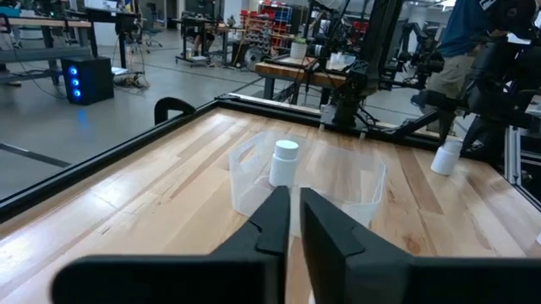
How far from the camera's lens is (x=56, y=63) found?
134.53 inches

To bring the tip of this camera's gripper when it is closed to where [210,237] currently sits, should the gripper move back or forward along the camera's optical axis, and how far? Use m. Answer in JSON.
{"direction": "forward", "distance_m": 0.227}

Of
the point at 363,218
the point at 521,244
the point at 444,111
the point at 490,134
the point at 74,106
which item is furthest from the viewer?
the point at 74,106

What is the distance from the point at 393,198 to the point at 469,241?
123 millimetres

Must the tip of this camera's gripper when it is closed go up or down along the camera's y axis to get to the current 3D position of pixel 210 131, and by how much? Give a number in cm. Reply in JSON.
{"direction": "up", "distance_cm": 7.3}

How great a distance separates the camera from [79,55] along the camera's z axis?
332.8 centimetres

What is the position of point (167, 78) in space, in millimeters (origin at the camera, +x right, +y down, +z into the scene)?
(-1648, -1190, 4305)

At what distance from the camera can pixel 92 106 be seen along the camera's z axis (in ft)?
10.220

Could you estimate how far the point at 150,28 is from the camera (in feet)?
16.484

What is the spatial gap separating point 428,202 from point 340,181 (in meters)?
0.153

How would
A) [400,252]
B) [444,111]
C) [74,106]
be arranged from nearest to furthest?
1. [400,252]
2. [444,111]
3. [74,106]

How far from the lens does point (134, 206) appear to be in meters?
0.372

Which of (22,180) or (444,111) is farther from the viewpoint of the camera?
(22,180)

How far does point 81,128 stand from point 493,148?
304.2 centimetres

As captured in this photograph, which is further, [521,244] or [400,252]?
[521,244]

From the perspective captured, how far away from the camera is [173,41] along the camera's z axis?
5404 millimetres

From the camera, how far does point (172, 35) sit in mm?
5408

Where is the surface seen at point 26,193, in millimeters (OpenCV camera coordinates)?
(-315, 51, 347)

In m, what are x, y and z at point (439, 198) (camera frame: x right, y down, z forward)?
(0.303, 0.081, 0.491)

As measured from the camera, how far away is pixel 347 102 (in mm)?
722

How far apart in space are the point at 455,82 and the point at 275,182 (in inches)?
55.80

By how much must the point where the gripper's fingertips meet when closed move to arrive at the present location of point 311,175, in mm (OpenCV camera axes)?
(63, 20, 403)

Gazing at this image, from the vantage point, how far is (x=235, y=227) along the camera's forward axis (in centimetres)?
35.9

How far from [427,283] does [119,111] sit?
354.1cm

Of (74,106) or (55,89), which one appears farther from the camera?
(55,89)

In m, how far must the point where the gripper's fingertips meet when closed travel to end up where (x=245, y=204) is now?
0.282

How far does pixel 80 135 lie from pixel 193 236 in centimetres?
268.2
